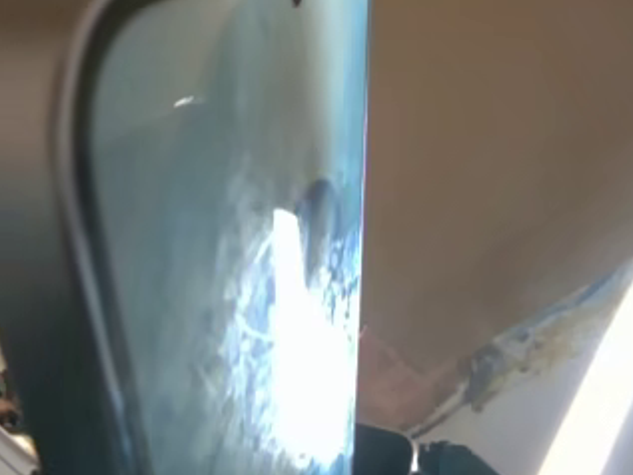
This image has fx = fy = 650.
Could you estimate how far the surface at [464, 16] is from the camera?
Answer:
82.2 centimeters
How far would I have to move to get from the surface at [574, 460] to the surface at [510, 348] in a straight line?
Answer:
83.0 centimeters
What is the distance between the camera and the surface at [604, 392]?
Answer:
221.8 centimeters
With the surface at [574, 460] as zero, what's the depth of the surface at [510, 348]?
Answer:
79.8 centimeters
Quick one: depth of the surface at [516, 302]?
Answer:
98.2 centimeters
If I'm looking through this camera, how far away is the surface at [580, 212]?
Answer:
92.4 centimeters
How much distance separates the camera from the surface at [604, 190]?
Answer:
91.0 centimeters
